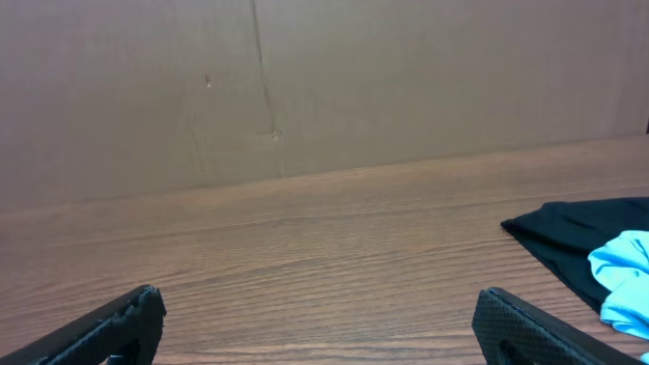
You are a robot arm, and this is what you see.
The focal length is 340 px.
Prompt: Can you tell me which is farther away, pixel 191,229 or pixel 158,170?
[1] pixel 191,229 [2] pixel 158,170
Response: [2] pixel 158,170

Prompt: Checking: how far is pixel 343,161 from my camera right now?
[1] 368 mm [2] 639 mm
Response: [2] 639 mm

Prompt: Checking: how far is pixel 350,336 from pixel 343,161?
[1] 381 mm [2] 267 mm
Response: [1] 381 mm

Prompt: Is it the case that pixel 350,336 lies farther from the camera than pixel 502,77?
[1] Yes [2] No
Response: [2] No

Prompt: Please report the distance between the lens and pixel 255,307.
[1] 349 mm [2] 199 mm
Response: [1] 349 mm

Prompt: how far between pixel 502,77 and pixel 158,170
[1] 1791 mm [2] 2965 mm [3] 1082 mm [4] 653 mm
Response: [4] 653 mm

Prompt: How far off is pixel 180,181 from whoever took this picture?
[1] 383 mm [2] 1133 mm [3] 1948 mm [4] 659 mm
Response: [4] 659 mm

Prompt: Give the 3D distance separating pixel 180,181 and pixel 191,229.
[1] 341 mm [2] 1208 mm [3] 181 mm [4] 642 mm
Response: [3] 181 mm

